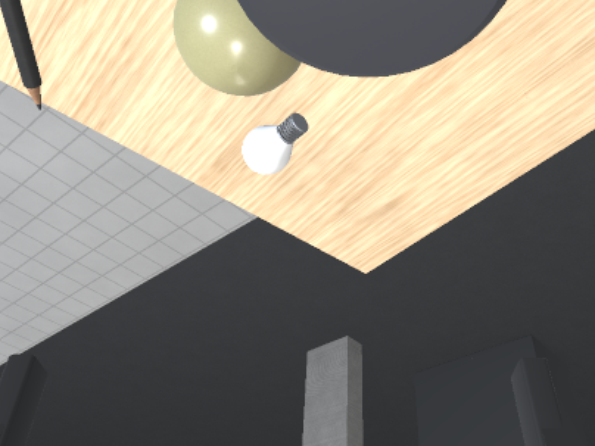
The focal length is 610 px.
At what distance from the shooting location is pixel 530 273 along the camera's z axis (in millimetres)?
1854

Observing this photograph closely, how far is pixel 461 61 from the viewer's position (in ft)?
0.95

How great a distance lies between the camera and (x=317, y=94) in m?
0.31

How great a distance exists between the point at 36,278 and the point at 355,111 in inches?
11.16

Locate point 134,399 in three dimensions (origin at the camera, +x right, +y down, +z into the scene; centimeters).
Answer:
(-70.3, 76.3, 272.5)

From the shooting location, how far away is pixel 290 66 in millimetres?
245

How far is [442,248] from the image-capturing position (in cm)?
178.6

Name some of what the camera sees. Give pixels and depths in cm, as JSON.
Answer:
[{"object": "pen", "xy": [9, 2], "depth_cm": 27.3}, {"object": "ball", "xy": [226, 37], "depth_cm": 22.7}, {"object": "bulb", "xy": [273, 144], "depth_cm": 31.3}]

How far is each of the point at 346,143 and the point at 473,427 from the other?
1992 mm

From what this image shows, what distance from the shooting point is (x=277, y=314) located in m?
2.12

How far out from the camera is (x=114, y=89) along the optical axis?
31.8 centimetres

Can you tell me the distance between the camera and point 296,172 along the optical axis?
358mm

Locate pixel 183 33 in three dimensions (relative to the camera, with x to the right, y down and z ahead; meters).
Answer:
(-0.044, -0.074, 0.236)
